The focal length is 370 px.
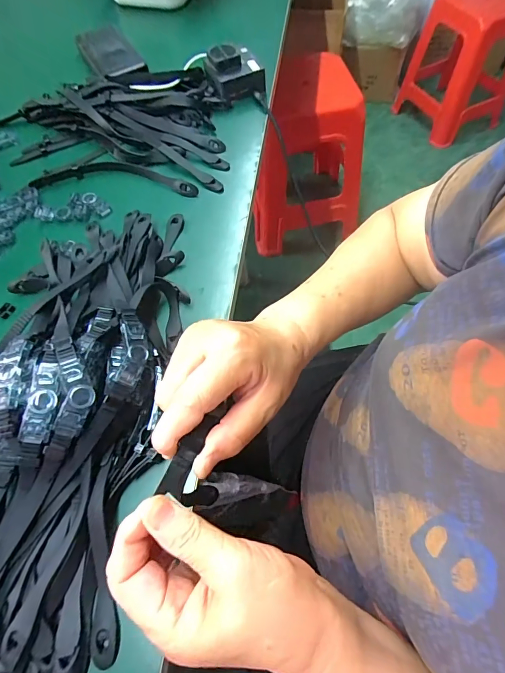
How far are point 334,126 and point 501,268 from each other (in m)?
1.031

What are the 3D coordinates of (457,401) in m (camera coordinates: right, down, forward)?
(0.125, 0.039, 0.214)

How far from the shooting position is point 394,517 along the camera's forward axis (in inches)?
9.39

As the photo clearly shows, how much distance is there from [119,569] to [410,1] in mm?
2267

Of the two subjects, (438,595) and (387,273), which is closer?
(438,595)

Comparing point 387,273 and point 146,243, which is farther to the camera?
point 146,243

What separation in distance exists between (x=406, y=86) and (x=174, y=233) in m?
1.907

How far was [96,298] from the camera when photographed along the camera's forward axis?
39.1 cm

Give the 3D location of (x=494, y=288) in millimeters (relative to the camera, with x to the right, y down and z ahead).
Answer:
(138, -27, 197)

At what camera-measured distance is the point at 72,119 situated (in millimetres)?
532

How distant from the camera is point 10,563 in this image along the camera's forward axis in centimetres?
28.6

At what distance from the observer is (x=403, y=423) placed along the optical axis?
24.2cm

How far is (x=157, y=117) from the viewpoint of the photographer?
0.520 m

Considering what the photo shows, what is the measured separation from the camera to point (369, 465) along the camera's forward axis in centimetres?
28.3

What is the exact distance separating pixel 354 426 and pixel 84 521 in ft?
0.761

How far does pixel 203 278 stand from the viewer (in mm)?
411

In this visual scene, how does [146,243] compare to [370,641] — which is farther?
[146,243]

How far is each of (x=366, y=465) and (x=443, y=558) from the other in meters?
0.096

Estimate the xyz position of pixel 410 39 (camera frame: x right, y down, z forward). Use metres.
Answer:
(0.762, -1.427, 1.683)

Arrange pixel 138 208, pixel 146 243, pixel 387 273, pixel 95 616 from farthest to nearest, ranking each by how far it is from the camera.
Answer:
pixel 138 208 > pixel 146 243 > pixel 387 273 > pixel 95 616

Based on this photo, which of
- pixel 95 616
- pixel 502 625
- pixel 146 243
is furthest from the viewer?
pixel 146 243

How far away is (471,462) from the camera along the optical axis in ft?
0.662
